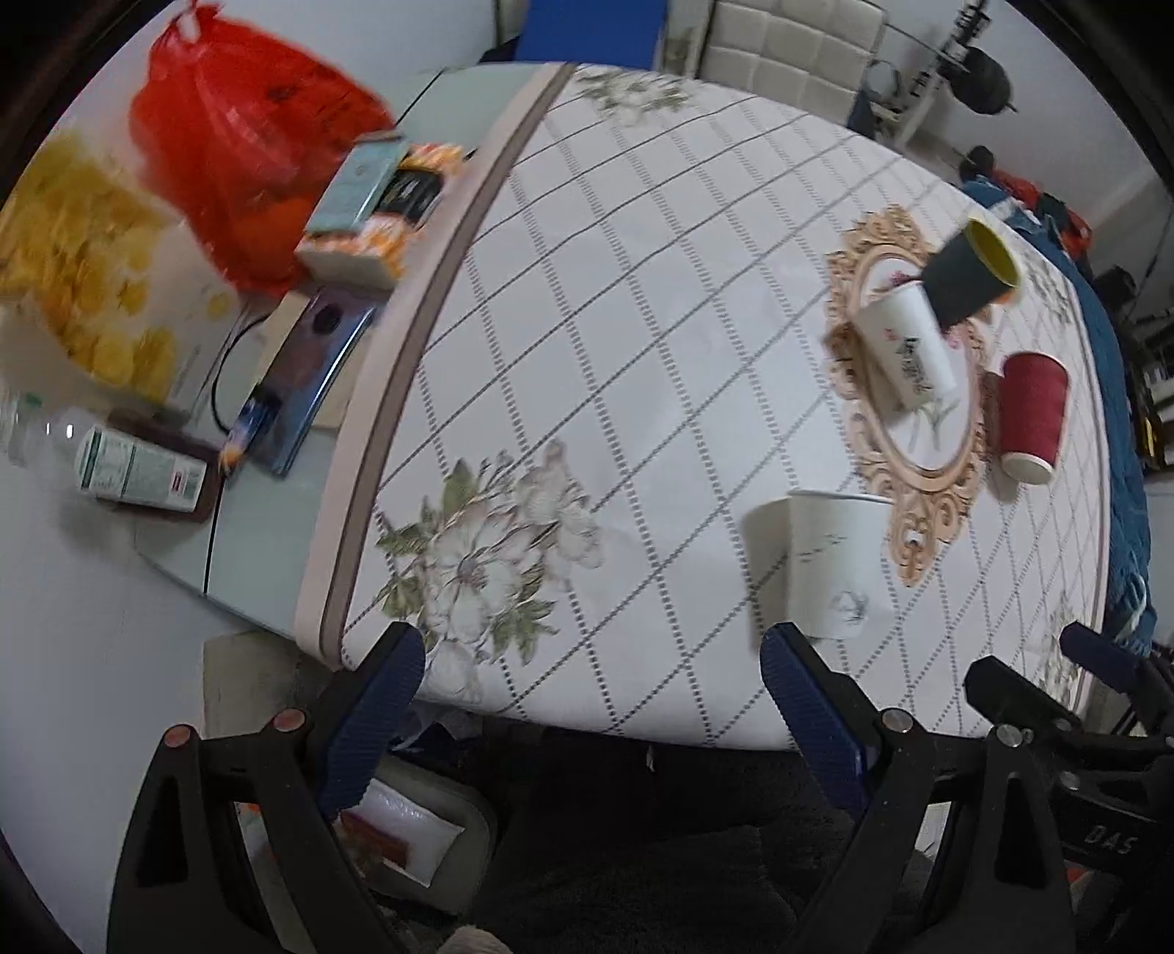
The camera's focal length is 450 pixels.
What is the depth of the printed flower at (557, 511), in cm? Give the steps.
Physical span ~ 3.9 cm
Opposite edges: (532, 523), (587, 498)
Span in the image = sqrt((587 - 532)**2 + (523 - 498)**2) = 60 px
Depth = focal length * physical span / span in the image = 450 * 3.9 / 60 = 29.2 cm
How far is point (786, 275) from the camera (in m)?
0.32
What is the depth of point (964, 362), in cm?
31.4
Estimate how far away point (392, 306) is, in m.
0.30
